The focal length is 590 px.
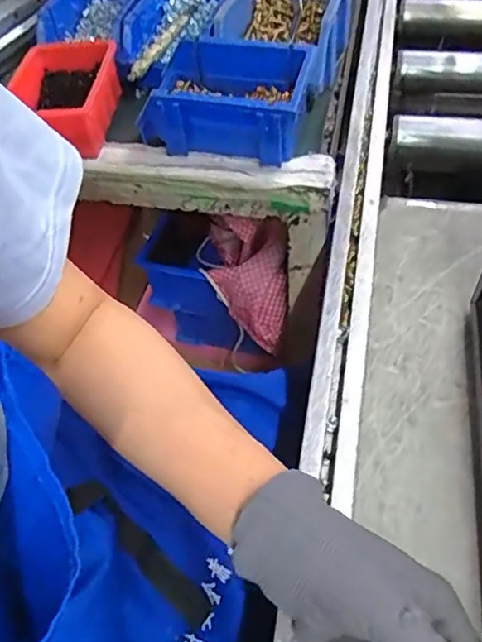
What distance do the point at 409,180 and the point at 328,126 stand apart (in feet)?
0.466

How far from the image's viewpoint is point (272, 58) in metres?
0.593

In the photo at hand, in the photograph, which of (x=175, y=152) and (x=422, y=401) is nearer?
(x=422, y=401)

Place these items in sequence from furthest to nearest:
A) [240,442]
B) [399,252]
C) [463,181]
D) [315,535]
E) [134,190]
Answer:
[463,181]
[134,190]
[399,252]
[240,442]
[315,535]

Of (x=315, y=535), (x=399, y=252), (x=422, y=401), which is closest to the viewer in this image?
(x=315, y=535)

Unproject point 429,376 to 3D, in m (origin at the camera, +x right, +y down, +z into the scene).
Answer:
(0.146, 0.043, 0.458)

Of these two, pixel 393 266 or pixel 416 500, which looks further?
pixel 393 266

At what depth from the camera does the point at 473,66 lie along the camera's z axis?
29.84 inches

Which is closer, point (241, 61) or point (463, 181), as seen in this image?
point (241, 61)

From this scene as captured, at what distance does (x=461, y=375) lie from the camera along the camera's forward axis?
0.452m

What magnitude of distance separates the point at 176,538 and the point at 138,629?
0.077 meters

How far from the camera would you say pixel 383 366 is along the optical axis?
1.516ft

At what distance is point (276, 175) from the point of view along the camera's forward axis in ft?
1.875

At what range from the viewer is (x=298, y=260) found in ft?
2.046

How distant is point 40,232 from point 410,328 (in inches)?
11.77

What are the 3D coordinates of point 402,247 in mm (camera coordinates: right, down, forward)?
(150, -68, 547)

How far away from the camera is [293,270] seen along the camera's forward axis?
0.637 meters

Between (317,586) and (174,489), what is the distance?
4.33 inches

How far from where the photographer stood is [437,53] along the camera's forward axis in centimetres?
77.0

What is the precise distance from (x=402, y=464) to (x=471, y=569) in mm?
80

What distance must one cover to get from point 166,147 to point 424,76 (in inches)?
15.52

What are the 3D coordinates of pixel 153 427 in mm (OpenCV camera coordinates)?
(-52, 64, 356)

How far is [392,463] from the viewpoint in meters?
0.416
